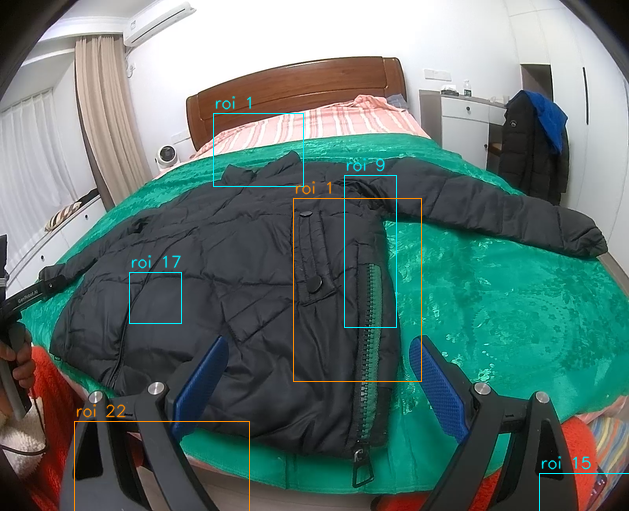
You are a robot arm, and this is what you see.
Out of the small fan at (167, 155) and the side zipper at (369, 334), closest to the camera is the side zipper.
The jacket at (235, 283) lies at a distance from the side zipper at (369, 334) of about 0.13 meters.
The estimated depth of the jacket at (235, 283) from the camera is 0.21 meters.
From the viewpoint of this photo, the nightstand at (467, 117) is 1.22 meters away.
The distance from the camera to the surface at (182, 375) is 0.07 meters.
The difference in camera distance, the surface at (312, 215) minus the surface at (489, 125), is -0.93 meters.
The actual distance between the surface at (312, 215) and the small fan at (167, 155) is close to 2.55 meters.
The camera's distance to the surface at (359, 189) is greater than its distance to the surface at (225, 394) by 0.20 meters.
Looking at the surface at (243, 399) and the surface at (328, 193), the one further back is the surface at (328, 193).
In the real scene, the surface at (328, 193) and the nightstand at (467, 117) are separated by 1.71 meters, point to point.
